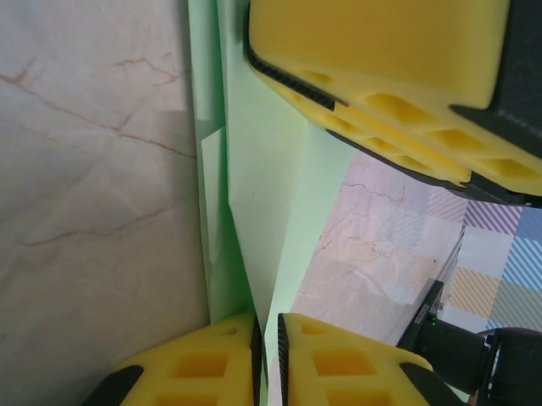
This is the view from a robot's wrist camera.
**Question:** How much more depth does point (309, 323) have than point (25, 91)?
**Answer:** 3.8 cm

**Question:** Depth of point (441, 217) from the viewer?
**Answer:** 35.4 cm

**Question:** Depth estimate for point (149, 341), please.
**Answer:** 7.0 cm

**Question:** Length of the straight line joining point (498, 191) and point (443, 238)?
**Answer:** 36.6 cm

**Question:** How far apart are point (309, 323) and point (441, 217) in real space, point to point?
**Answer:** 32.6 cm

